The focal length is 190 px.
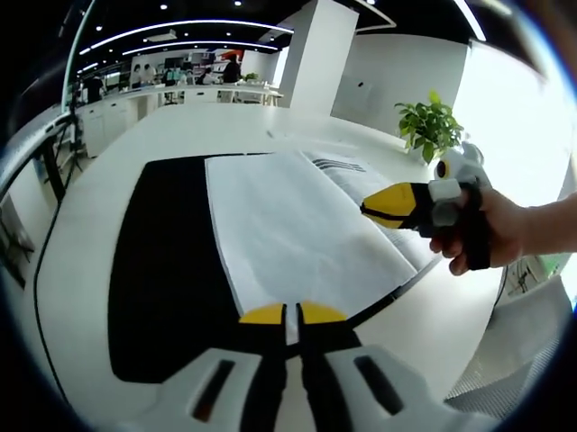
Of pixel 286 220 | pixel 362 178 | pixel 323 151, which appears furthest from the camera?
pixel 323 151

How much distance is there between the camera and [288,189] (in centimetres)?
25.9

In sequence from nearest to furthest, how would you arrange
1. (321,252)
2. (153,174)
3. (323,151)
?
(321,252) → (153,174) → (323,151)

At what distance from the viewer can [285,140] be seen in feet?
1.456

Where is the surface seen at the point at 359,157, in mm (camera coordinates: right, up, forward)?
(185, 158, 476)

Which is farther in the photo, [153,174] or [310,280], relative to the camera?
[153,174]

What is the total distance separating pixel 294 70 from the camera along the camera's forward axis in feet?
7.223

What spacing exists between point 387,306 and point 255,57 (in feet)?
23.541

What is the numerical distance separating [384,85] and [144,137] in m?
3.223

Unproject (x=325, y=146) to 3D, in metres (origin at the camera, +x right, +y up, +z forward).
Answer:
(0.091, 0.187, 0.478)

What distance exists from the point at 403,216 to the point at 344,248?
73 mm

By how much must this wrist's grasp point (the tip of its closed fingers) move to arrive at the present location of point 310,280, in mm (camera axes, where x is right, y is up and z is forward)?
(13, 3, 42)

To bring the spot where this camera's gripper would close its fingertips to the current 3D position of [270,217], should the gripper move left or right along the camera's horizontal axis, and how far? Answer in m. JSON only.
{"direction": "left", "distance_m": 0.026}

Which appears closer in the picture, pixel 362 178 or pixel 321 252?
pixel 321 252

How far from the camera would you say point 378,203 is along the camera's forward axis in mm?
151

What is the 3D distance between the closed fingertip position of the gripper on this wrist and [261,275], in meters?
0.047

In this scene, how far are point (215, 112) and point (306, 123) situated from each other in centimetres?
35.6

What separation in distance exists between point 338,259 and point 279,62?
6.870 m

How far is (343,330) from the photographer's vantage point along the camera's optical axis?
0.247 ft

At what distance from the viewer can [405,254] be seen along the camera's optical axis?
20.1 cm

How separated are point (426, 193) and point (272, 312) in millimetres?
151

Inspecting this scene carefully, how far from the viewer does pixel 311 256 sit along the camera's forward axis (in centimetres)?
17.8

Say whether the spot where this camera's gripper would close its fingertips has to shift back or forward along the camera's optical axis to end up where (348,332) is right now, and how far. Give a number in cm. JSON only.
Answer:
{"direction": "back", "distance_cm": 4.2}

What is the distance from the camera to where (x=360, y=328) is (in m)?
0.130

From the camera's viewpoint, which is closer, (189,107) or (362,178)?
(362,178)

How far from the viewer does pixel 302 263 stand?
0.558 feet

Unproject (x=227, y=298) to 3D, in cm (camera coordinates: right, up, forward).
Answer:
(-4.9, -6.3, 13.1)
